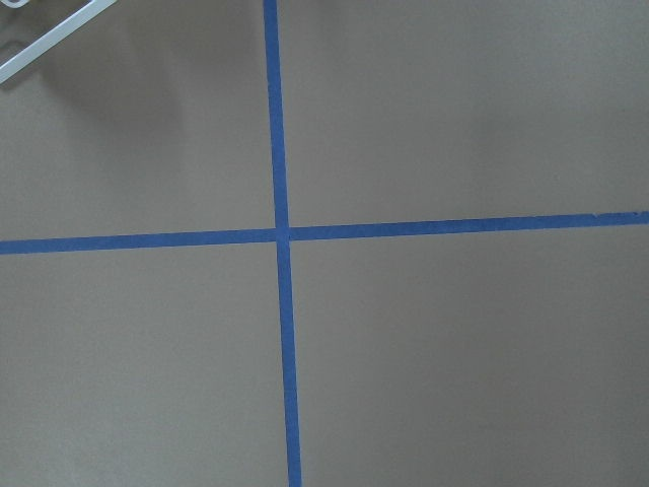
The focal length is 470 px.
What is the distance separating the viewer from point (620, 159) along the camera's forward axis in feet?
1.136

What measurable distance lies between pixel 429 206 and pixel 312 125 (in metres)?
0.104

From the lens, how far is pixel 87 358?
0.349m

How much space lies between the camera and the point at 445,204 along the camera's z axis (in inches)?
13.64

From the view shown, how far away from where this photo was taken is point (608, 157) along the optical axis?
34.6cm

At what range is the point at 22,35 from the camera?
13.30 inches

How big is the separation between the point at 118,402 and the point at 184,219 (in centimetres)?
14.5

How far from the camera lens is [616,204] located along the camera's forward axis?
0.348 metres

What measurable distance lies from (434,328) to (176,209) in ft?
0.685

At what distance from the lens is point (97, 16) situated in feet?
1.105

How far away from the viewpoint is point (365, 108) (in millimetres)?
342

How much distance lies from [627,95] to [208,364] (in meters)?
0.366

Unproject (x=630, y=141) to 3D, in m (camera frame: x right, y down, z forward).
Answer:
(0.225, -0.077, 0.346)

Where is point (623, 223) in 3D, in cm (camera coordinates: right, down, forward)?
(22.1, -1.7, 34.9)

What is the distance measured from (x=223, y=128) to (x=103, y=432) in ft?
0.797

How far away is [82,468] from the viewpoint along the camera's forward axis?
1.157 ft

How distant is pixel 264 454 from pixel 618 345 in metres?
0.278

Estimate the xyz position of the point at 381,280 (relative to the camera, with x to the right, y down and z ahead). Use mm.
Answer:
(42, 25, 349)
